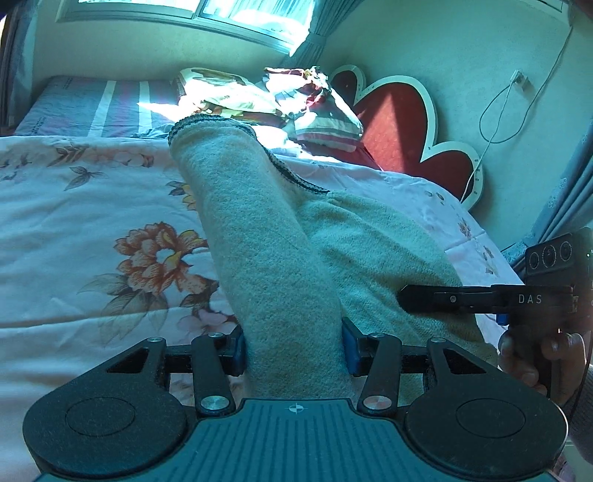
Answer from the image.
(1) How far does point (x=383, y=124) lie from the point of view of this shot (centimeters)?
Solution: approx. 156.6 cm
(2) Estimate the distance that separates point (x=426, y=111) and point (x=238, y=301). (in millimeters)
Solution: approx. 1663 mm
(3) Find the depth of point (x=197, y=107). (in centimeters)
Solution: approx. 106.0 cm
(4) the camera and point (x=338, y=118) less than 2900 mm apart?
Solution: yep
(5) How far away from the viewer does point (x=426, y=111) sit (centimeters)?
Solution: approx. 131.8 cm
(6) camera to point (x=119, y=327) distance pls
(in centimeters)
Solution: approx. 18.9 cm
